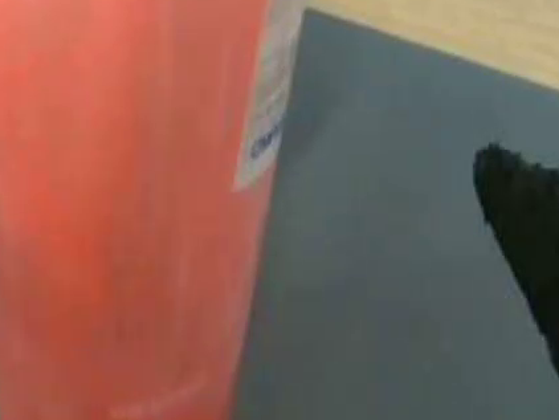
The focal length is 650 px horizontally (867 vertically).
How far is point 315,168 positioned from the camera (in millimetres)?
264

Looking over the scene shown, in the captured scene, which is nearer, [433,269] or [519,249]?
[519,249]

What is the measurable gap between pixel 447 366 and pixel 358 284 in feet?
0.110

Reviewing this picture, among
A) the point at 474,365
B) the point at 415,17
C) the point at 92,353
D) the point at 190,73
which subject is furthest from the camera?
the point at 415,17

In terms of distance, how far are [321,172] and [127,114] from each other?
176 mm

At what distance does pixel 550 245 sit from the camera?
0.380ft

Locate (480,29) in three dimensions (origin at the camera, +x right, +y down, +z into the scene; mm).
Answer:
(104, -72, 363)

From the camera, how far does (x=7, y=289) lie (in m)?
0.111

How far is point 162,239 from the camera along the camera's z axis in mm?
105

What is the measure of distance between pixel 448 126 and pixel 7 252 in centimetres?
22.4

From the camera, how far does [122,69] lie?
0.284 ft

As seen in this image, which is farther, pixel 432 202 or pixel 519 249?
pixel 432 202

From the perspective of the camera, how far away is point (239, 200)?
112 millimetres

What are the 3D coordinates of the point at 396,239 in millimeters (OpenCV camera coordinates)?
(40, 7, 243)

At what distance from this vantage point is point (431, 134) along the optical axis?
0.290 meters

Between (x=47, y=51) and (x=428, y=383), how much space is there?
15.1 cm

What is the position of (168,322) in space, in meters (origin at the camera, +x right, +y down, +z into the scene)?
(-0.020, 0.015, 0.116)

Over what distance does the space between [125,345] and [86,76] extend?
0.143 ft

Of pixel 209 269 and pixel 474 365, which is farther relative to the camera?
pixel 474 365

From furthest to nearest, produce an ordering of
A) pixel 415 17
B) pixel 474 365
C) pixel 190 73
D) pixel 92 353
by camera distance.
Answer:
pixel 415 17 > pixel 474 365 > pixel 92 353 > pixel 190 73

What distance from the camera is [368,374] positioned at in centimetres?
20.2

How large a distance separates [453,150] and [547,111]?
0.180 feet

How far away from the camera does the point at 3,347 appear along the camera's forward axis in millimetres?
121
